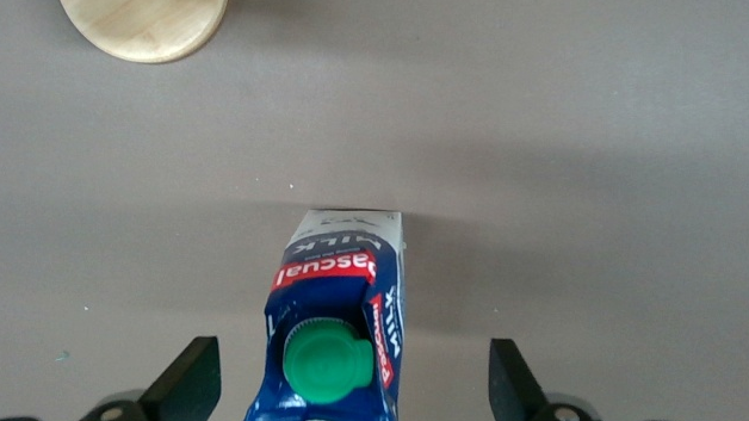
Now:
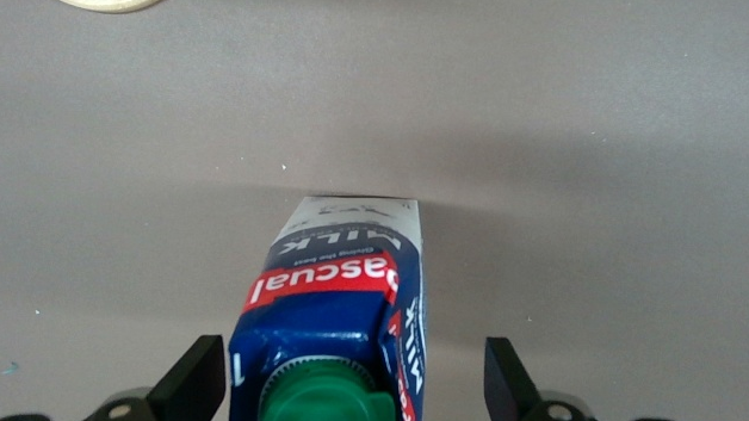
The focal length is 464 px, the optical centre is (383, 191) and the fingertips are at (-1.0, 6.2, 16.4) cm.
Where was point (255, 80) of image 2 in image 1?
[267, 116]
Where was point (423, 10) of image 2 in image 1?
[404, 59]
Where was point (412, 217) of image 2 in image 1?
[394, 226]
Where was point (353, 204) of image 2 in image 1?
[347, 216]
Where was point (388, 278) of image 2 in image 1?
[369, 267]
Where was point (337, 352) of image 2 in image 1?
[334, 315]
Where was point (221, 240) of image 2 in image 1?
[239, 246]
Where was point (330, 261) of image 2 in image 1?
[330, 257]
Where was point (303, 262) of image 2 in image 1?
[311, 258]
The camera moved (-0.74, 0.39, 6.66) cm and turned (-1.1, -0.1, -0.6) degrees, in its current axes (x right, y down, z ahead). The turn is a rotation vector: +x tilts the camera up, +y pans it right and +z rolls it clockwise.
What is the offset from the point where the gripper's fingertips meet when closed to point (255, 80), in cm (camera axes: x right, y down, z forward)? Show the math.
Same point in image 1: (267, 116)
Lens distortion: small
Without the rotation = (267, 116) rotated by (1.1, 0.1, 0.6) degrees = (268, 106)
Disparity in y = 106 - 80 = 26 px
Pixels from centre = 106 - 191 = -85 px
Depth = (focal length * move down - pixels from centre * move ahead) / disparity = (464 * 0.39 - (-85) * 6.66) / 26 = (180.96 - (-566.1)) / 26 = 747.06 / 26 = 28.7 cm
Right of the camera = (x - centre x) * depth / focal length = (255 - 383) * 28.7 / 464 = -7.9 cm
Down from the camera = (y - centre y) * depth / focal length = (80 - 191) * 28.7 / 464 = -6.9 cm
Offset = (right, down, depth) - fingertips = (-7.9, -6.9, 28.7) - (-1.0, 6.2, 16.4) = (-6.9, -13.1, 12.3) cm
Between the fingers? no
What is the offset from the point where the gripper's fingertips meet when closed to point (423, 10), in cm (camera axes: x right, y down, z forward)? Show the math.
Same point in image 1: (404, 59)
Lens distortion: small
Without the rotation = (404, 59) rotated by (1.1, 0.1, 0.6) degrees = (406, 50)
Disparity in y = 50 - 10 = 40 px
Pixels from centre = 50 - 191 = -141 px
Depth = (focal length * move down - pixels from centre * move ahead) / disparity = (464 * 0.39 - (-141) * 6.66) / 40 = (180.96 - (-939.06)) / 40 = 1120.02 / 40 = 28.0 cm
Right of the camera = (x - centre x) * depth / focal length = (423 - 383) * 28.0 / 464 = 2.4 cm
Down from the camera = (y - centre y) * depth / focal length = (10 - 191) * 28.0 / 464 = -10.9 cm
Offset = (right, down, depth) - fingertips = (2.4, -10.9, 28.0) - (-1.0, 6.2, 16.4) = (3.4, -17.1, 11.6) cm
Between the fingers? no
